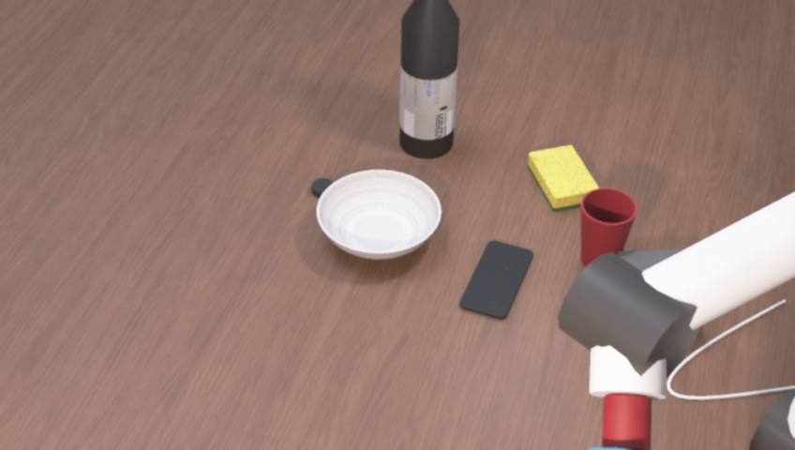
real distance the bowl located at (x=379, y=214) to the phone located at (x=496, y=279)	0.22 meters
pixel (x=603, y=385) or the cup located at (x=607, y=212) in front	pixel (x=603, y=385)
range to pixel (x=656, y=388)	1.09 meters
farthest of the phone located at (x=496, y=279) and pixel (x=126, y=60)	pixel (x=126, y=60)
lens-to-bowl located at (x=379, y=214) distance	1.83 meters
pixel (x=396, y=48) depth estimate	2.17 meters
